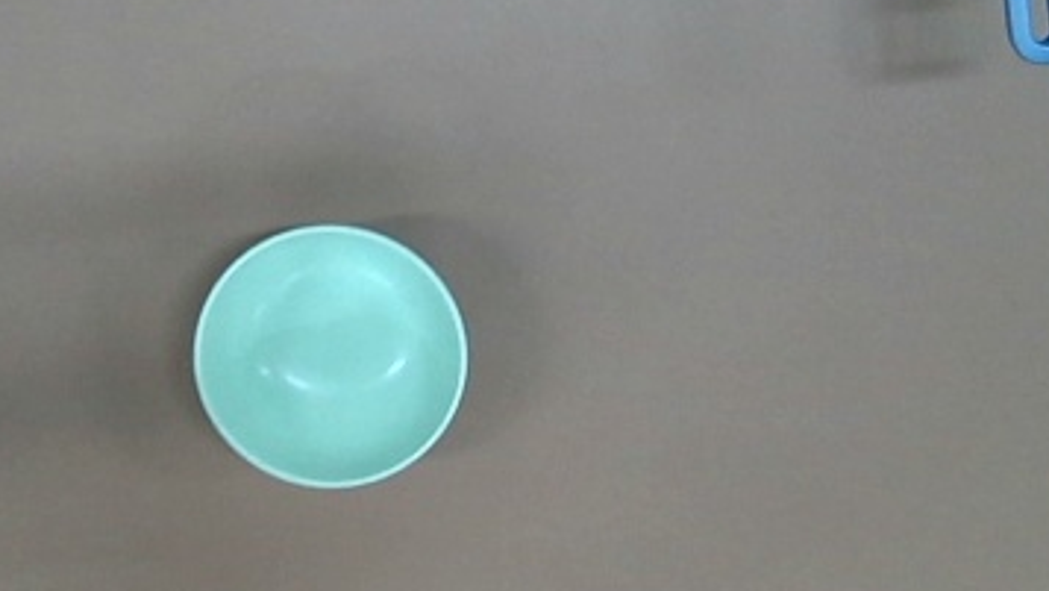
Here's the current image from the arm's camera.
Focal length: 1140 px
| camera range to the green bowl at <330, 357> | 60.6 cm |
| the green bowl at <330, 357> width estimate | 13.6 cm |
